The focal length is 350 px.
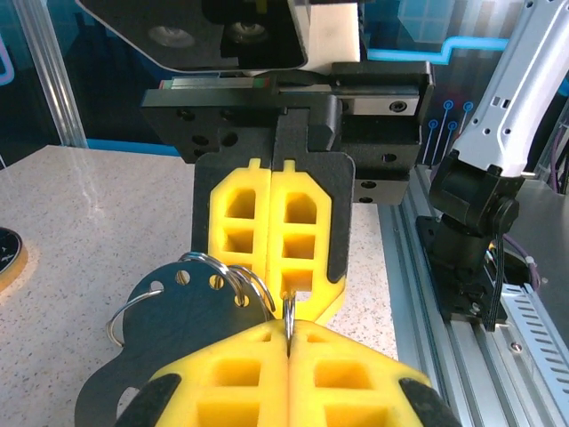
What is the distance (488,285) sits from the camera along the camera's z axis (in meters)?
0.411

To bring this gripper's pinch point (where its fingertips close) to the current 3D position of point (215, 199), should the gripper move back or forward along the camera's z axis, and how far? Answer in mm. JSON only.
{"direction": "forward", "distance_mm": 18}

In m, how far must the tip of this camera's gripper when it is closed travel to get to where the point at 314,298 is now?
0.017

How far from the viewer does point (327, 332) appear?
82mm

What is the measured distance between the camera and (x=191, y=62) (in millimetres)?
96

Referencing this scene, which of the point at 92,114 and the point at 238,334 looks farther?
the point at 92,114

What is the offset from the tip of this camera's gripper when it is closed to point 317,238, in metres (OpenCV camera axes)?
(0.009, -0.026, 0.013)

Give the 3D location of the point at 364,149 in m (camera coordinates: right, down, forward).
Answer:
(0.031, -0.025, 0.134)

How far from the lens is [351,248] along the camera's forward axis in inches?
18.97

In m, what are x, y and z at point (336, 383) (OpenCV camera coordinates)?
(0.011, 0.036, 0.073)

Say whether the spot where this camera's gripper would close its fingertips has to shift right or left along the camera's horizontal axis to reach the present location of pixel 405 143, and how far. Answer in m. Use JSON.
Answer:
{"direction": "right", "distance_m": 0.044}

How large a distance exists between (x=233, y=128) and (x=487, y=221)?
346 millimetres

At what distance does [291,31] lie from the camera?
3.25 inches

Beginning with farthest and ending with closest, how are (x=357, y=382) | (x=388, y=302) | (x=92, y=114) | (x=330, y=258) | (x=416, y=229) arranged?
(x=92, y=114) > (x=416, y=229) > (x=388, y=302) > (x=330, y=258) > (x=357, y=382)

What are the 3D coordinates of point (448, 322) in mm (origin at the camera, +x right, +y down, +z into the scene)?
(181, 121, 379)

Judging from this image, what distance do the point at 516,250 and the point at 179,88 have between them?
0.518 meters

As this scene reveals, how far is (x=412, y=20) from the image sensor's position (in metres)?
0.574

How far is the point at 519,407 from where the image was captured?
0.302 m

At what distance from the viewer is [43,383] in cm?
31.0

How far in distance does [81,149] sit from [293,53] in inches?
31.13

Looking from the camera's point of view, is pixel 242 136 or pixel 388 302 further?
pixel 388 302

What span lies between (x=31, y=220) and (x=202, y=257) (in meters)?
0.544

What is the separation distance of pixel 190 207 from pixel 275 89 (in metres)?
0.468

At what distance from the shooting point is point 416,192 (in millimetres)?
619

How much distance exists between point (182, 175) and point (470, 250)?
49.3 centimetres

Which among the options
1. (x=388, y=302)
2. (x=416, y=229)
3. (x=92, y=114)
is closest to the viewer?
(x=388, y=302)

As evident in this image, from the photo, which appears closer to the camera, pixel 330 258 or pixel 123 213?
pixel 330 258
